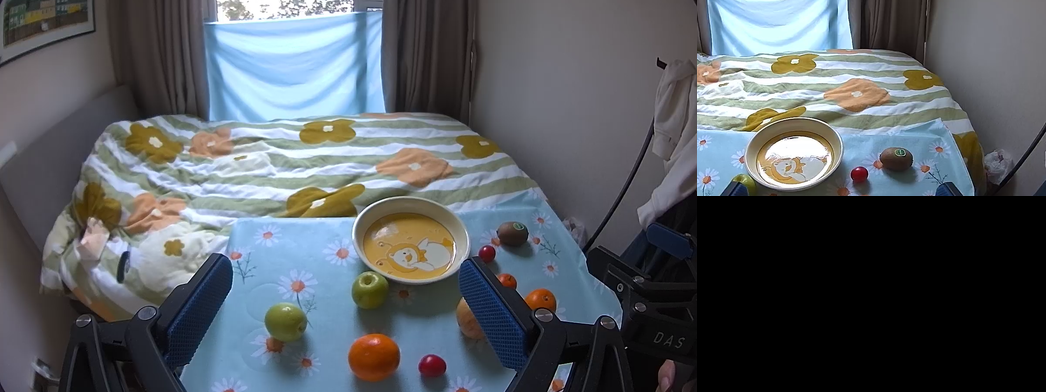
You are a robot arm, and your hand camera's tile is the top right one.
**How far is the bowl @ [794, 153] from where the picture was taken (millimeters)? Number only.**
459

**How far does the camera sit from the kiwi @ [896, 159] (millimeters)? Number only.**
413

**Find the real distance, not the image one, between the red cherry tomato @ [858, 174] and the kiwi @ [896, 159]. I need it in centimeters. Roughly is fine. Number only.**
8

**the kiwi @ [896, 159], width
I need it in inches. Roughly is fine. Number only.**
3

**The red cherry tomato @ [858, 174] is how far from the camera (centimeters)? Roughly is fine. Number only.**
40

